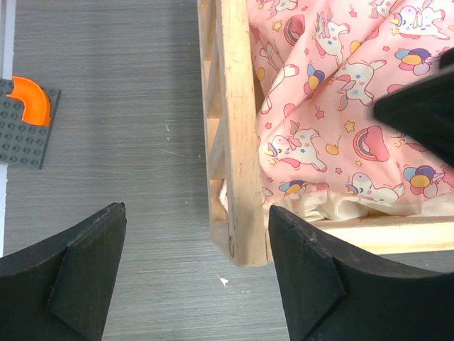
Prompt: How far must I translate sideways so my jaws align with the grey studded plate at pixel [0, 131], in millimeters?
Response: 302 mm left

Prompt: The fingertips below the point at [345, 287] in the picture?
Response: no

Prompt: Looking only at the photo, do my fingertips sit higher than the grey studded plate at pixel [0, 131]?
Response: no

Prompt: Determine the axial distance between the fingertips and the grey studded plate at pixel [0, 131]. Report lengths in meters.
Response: 0.262 m

